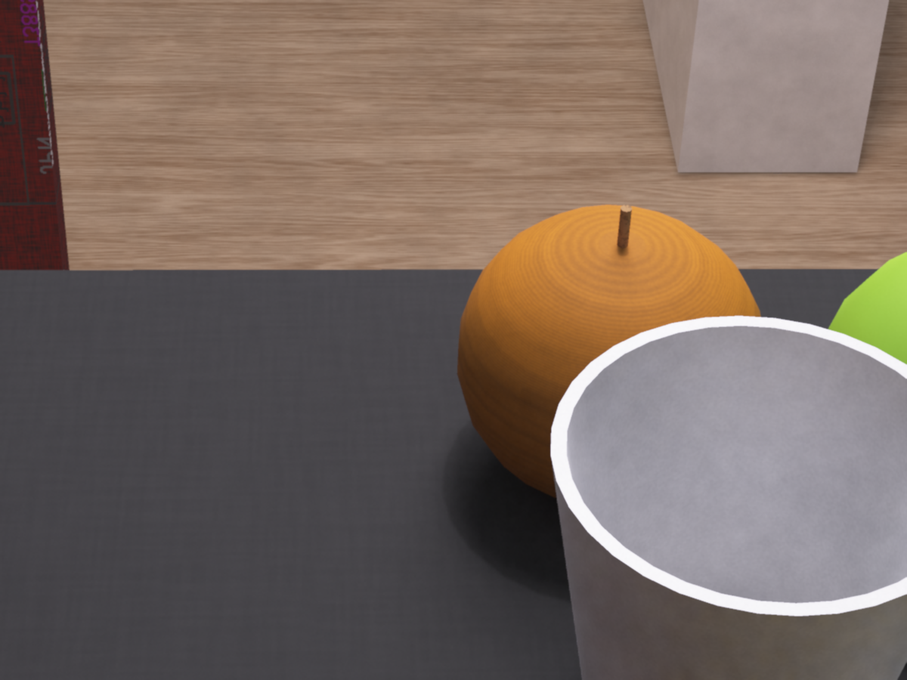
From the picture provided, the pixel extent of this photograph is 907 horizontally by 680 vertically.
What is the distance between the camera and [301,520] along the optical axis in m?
0.530

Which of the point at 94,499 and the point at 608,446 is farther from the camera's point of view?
the point at 94,499

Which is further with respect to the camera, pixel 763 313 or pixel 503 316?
pixel 763 313

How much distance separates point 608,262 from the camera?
0.502 m

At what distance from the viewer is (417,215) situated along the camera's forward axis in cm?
192.5

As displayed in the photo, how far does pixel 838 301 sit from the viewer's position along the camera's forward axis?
23.56 inches

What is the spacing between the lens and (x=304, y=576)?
1.693ft

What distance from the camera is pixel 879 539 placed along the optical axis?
47.4 cm

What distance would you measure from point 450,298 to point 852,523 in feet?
0.493

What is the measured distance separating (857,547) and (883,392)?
0.037 m

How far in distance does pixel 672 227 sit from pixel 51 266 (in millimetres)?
1293

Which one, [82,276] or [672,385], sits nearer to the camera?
[672,385]

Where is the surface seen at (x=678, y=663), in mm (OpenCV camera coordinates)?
(42, 61, 428)

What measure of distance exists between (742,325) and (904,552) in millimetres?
57

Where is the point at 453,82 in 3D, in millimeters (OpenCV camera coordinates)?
(0, -236, 2080)

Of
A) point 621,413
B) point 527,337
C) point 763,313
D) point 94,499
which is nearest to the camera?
point 621,413

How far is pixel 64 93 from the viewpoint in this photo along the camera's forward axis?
2045 millimetres

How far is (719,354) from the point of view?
0.472 m

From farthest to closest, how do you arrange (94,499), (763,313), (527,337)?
(763,313) → (94,499) → (527,337)

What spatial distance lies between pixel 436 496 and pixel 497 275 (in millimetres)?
59

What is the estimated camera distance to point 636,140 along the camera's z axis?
2.021m

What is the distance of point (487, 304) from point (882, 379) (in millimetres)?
94

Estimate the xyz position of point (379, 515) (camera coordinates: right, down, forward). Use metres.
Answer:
(-0.017, 0.041, 0.532)
